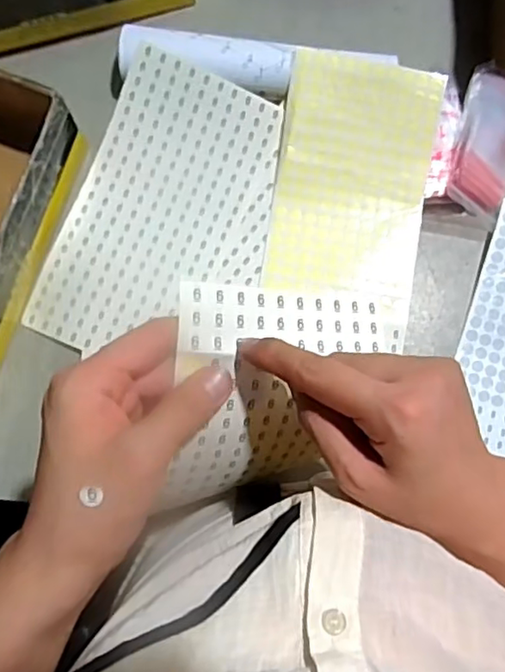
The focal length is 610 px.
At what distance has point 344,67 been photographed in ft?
1.575

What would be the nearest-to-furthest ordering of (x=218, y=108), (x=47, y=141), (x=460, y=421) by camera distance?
(x=460, y=421) < (x=47, y=141) < (x=218, y=108)

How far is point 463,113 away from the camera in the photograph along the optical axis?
1.637 feet

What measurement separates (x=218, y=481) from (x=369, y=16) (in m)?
0.432

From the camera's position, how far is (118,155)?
0.509m

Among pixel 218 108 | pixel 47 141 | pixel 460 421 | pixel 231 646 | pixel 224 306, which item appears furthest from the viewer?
pixel 218 108

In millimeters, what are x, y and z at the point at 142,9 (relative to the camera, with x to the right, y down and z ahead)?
(-87, -269, 530)

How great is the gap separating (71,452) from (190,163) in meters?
0.301

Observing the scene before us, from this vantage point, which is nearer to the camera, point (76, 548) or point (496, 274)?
point (76, 548)

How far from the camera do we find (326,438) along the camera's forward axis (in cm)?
28.9

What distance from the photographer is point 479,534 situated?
0.958ft

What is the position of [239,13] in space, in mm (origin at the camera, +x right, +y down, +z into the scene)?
(-8, -280, 547)

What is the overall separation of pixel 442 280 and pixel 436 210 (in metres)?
0.059

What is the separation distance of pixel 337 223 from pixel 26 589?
34.9cm

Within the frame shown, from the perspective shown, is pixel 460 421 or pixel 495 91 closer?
pixel 460 421

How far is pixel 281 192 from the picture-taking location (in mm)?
505

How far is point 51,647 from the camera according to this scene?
0.957 ft

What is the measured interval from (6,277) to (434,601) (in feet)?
1.168

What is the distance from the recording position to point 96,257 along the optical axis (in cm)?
49.9

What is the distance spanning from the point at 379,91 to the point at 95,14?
0.238 meters

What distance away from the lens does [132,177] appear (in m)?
0.509

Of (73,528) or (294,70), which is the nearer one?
(73,528)

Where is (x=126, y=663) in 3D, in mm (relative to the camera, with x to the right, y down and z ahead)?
(-46, 122, 228)
